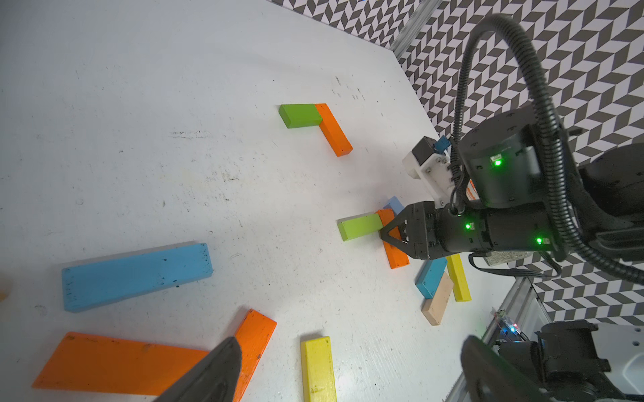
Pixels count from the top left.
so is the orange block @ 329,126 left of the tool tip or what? Yes
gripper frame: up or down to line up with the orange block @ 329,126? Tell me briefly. You'd move up.
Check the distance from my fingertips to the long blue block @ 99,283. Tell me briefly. roughly 19.1 cm
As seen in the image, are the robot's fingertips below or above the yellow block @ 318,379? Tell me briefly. In the image, the robot's fingertips are above the yellow block @ 318,379.
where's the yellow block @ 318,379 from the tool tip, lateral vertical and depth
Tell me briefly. That's 2.3 cm left, 14.4 cm down and 6.5 cm forward.
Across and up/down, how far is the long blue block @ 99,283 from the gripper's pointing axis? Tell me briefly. The gripper should go 17.8 cm left and 2.8 cm down.
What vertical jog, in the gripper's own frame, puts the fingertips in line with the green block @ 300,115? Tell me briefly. The gripper should go 6.0 cm up.
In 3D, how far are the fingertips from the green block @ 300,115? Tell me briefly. I estimate 32.4 cm.
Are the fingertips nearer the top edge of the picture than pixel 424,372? Yes.
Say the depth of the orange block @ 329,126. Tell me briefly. The camera is 37.5 cm from the orange block @ 329,126.
